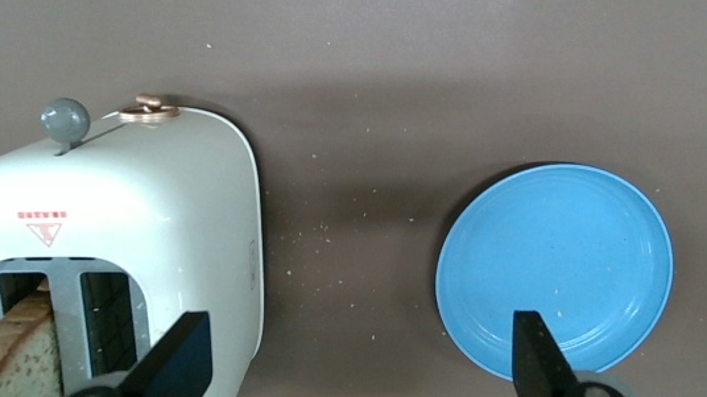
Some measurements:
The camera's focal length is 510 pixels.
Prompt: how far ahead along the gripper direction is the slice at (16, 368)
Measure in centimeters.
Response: 7.5 cm

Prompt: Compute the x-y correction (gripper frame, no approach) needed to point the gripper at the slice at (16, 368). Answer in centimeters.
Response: left: 17.2 cm; down: 6.0 cm

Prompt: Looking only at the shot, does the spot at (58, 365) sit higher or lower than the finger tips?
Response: lower

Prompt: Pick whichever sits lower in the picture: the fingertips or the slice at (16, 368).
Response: the slice at (16, 368)

